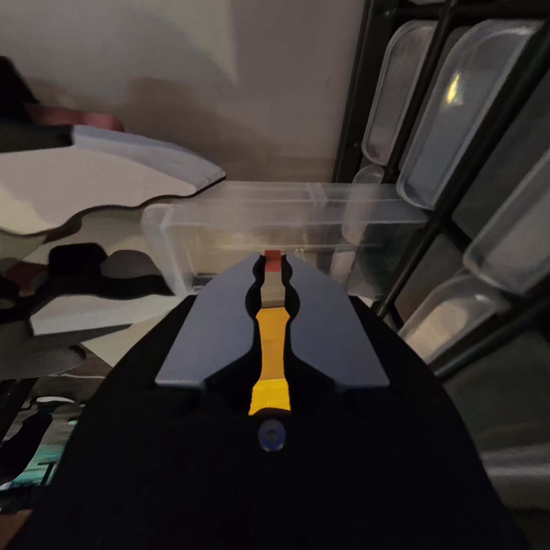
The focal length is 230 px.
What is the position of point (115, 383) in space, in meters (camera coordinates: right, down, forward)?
(-0.043, 0.029, 0.062)

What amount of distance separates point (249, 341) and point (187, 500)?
0.129ft

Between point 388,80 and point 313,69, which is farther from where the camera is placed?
point 313,69

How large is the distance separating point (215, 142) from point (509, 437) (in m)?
0.212

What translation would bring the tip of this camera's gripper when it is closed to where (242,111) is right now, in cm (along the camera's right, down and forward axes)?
(-2.1, -10.1, 1.3)

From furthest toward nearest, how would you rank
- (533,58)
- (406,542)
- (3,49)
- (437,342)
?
1. (3,49)
2. (437,342)
3. (533,58)
4. (406,542)

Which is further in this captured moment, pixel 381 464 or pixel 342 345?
pixel 342 345

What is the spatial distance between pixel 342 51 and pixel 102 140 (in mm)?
146

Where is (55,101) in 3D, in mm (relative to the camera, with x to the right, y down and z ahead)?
(-137, -108, 144)

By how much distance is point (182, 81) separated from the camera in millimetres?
142

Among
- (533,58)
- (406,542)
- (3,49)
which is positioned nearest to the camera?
(406,542)

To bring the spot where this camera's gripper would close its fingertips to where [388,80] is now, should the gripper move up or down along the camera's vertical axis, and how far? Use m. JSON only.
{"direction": "up", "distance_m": 0.082}

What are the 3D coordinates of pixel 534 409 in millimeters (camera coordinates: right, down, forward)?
(75, 39, 66)

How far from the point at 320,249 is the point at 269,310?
7.08 inches

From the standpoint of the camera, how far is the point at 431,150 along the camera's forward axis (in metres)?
0.088

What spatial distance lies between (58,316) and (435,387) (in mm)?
153

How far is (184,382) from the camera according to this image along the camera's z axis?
0.063 metres

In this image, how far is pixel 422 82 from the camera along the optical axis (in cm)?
10.0

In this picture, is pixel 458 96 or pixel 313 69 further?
pixel 313 69

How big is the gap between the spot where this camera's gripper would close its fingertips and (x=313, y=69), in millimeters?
120

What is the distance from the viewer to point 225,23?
0.413ft

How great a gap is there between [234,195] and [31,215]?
73mm

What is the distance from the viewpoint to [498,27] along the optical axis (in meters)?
0.064

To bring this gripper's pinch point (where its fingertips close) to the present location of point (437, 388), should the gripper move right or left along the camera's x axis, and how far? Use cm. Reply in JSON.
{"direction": "right", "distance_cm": 4.5}

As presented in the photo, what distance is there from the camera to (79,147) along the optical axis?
0.244 feet

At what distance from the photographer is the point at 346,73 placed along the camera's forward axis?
14.6 cm

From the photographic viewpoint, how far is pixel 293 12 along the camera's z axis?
12.5 centimetres
